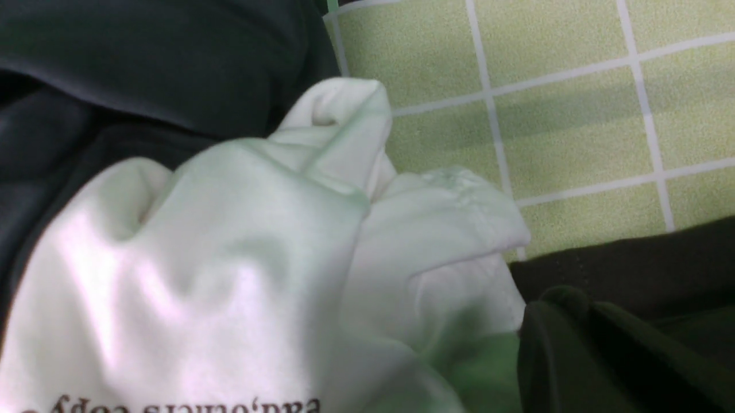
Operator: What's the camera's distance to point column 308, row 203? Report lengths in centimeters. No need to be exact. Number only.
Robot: 10
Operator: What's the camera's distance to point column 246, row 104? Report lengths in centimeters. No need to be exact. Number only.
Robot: 14
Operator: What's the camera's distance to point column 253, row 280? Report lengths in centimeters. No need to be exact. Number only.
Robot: 9
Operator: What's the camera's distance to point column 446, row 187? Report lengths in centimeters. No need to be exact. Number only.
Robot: 15
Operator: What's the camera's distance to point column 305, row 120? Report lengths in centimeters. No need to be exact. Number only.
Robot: 14
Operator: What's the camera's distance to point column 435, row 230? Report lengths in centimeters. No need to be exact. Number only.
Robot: 14
